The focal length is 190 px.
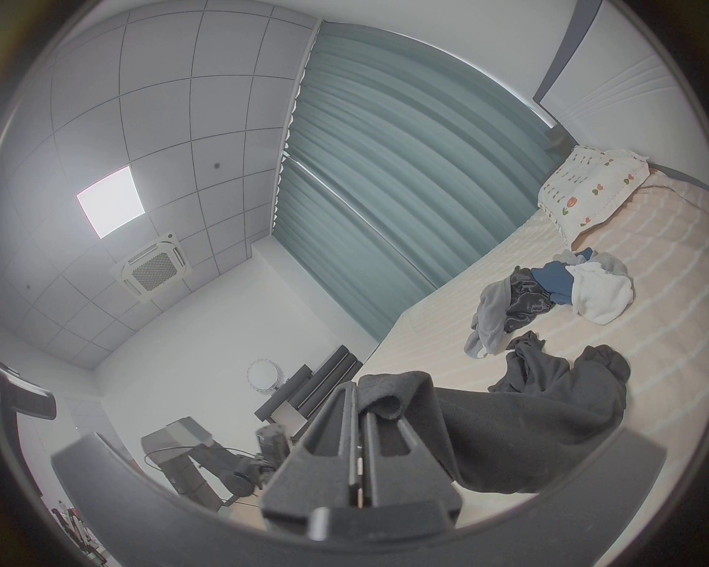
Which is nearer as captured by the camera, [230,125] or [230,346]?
[230,125]

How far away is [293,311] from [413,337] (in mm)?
2536

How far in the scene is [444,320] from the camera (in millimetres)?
975

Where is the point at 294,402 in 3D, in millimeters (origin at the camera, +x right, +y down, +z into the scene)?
(-804, 1612, 2288)

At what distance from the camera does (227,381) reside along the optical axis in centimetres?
232.9

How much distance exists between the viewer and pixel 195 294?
2.711 metres

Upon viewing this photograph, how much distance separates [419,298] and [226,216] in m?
2.763

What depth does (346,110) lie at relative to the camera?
1.419 meters

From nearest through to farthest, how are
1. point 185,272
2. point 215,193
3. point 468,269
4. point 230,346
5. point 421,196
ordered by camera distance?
point 468,269, point 421,196, point 215,193, point 185,272, point 230,346

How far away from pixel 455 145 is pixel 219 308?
3.726 m

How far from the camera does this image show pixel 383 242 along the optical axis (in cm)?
205.0

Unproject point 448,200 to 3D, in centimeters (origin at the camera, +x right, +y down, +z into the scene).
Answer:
(78.6, -69.8, 141.4)

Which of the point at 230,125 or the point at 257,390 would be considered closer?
the point at 230,125

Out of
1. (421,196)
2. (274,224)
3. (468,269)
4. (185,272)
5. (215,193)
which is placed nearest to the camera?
(468,269)

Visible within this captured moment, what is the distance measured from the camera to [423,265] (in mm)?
1904

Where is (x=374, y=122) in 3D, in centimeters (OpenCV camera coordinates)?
(18.4, -143.2, 136.8)

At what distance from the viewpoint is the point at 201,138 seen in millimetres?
1226

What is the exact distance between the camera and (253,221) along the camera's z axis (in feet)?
9.155

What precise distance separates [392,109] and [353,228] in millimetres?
1304

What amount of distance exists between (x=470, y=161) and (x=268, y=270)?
3.272 m

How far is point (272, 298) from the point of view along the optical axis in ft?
10.555

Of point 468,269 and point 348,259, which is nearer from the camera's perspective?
point 468,269

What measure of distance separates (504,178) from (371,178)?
1.169 m
